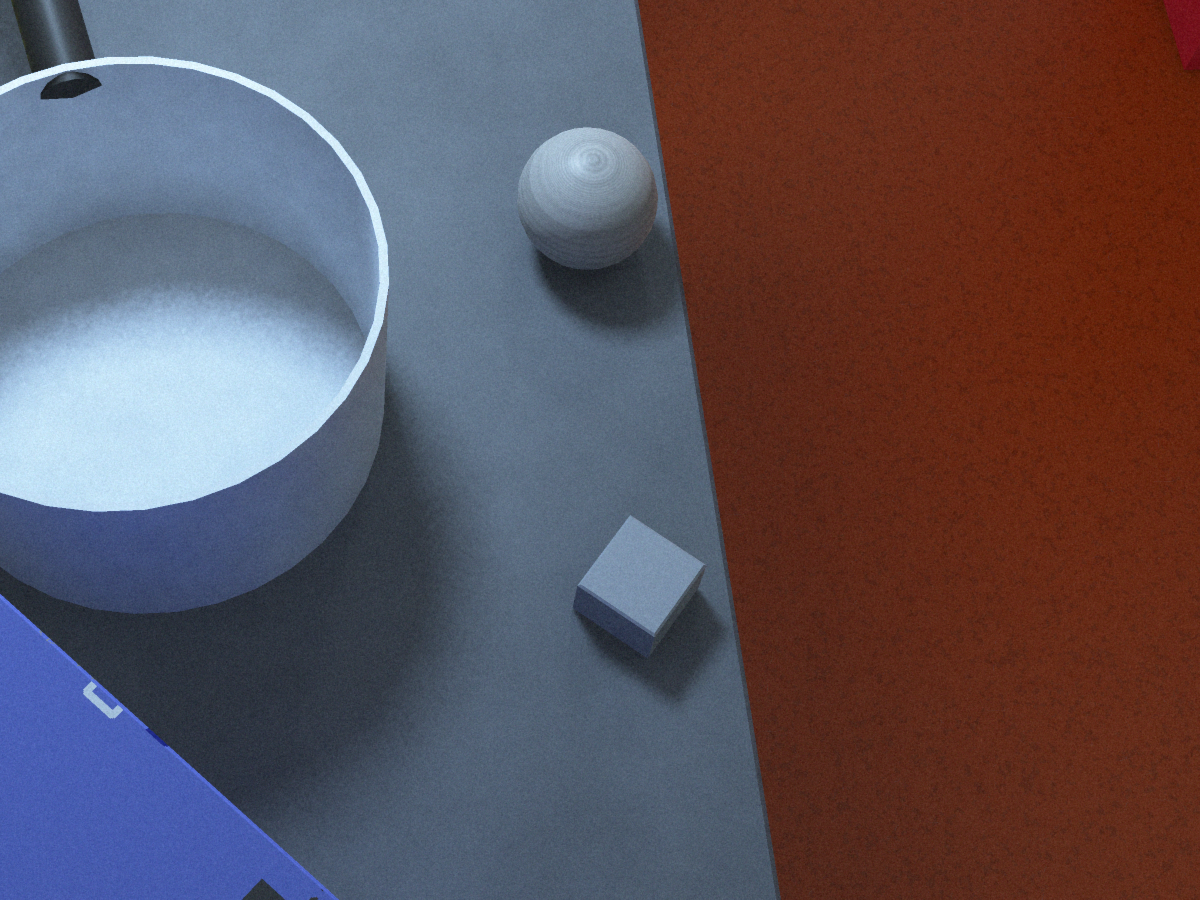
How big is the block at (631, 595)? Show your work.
Actual span ≈ 3.8 cm
Endpoints: (608, 630), (668, 541)
Apparent span = sqrt((668 - 608)^2 + (630 - 541)^2) = 107 px
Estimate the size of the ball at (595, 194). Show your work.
Actual span ≈ 5.2 cm
Endpoints: (525, 229), (650, 167)
Apparent span = sqrt((650 - 525)^2 + (229 - 167)^2) = 140 px
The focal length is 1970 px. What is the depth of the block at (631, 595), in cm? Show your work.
Depth = focal length * actual span / apparent span = 1970 * 3.8 / 107 = 70.0 cm
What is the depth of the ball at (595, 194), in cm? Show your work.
Depth = focal length * actual span / apparent span = 1970 * 5.2 / 140 = 73.2 cm
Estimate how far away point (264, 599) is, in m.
0.694
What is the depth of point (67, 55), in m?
0.671
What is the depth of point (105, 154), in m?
0.715
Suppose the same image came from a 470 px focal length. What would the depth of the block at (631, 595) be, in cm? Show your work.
Depth = focal length * actual span / apparent span = 470 * 3.8 / 107 = 16.7 cm
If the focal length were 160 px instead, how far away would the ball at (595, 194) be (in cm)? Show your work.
Depth = focal length * actual span / apparent span = 160 * 5.2 / 140 = 5.9 cm
